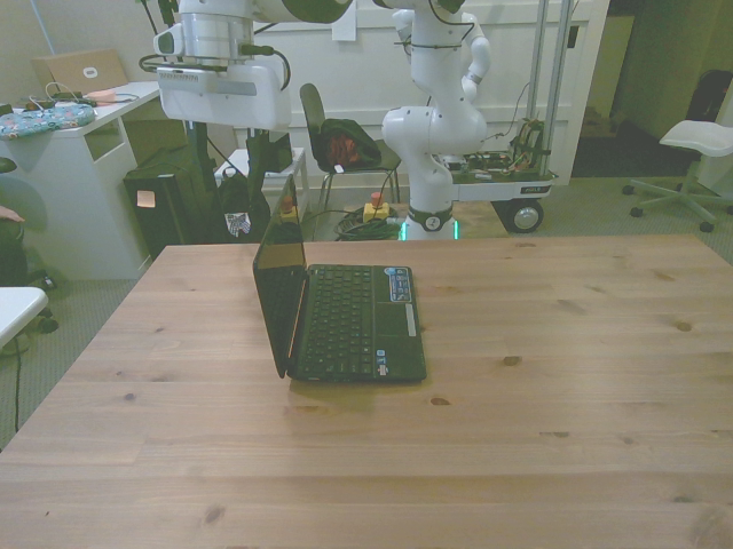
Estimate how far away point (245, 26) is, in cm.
53.8
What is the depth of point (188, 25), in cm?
52.1
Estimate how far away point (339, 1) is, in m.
0.540
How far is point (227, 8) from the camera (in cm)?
51.5
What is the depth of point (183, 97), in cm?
59.6
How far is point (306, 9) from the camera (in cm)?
53.5
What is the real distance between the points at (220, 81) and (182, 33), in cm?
6.4
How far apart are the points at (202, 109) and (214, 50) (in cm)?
8.5
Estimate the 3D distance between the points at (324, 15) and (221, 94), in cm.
16.1
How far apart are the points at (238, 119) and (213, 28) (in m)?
0.103
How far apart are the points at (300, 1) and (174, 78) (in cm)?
20.1
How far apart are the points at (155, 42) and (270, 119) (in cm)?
18.7
